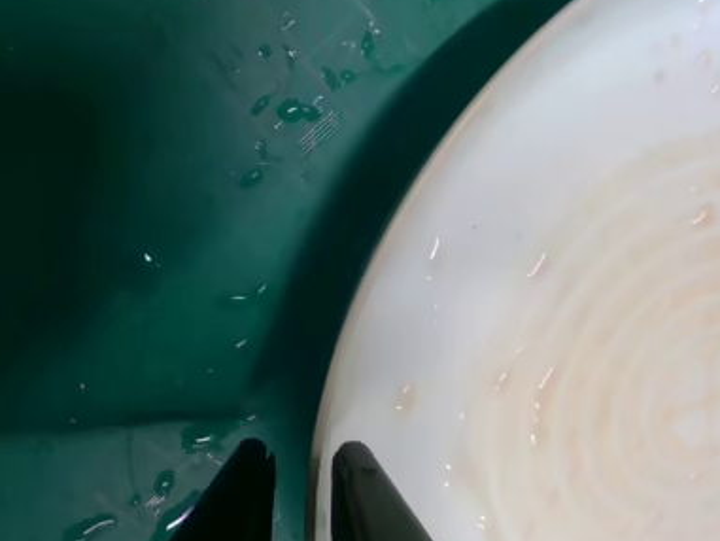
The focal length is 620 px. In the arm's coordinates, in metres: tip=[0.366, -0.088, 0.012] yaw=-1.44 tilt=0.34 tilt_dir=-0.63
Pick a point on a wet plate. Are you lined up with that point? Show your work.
Wet plate: pixel (617, 383)
Going straight down, the gripper lands at: (279, 422)
Error right in the image ≈ 0.070 m
Error up in the image ≈ 0.001 m
Image right, in the arm's axes = (cos(yaw), sin(yaw)) = (cos(-1.44), sin(-1.44)) = (0.130, -0.991)
Image up, in the arm's axes = (-sin(yaw), cos(yaw)) = (0.991, 0.130)
Move = error right · image right + error up · image up = 0.070 · (0.130, -0.991) + 0.001 · (0.991, 0.130) = (0.010, -0.069) m
Goal = tip + move = (0.366, -0.088) + (0.010, -0.069) = (0.376, -0.157) m
Length of the move = √(0.010² + (-0.069)²) = 0.070 m
Lined up (within 0.02 m)? 0.070 ≥ 0.02, so no
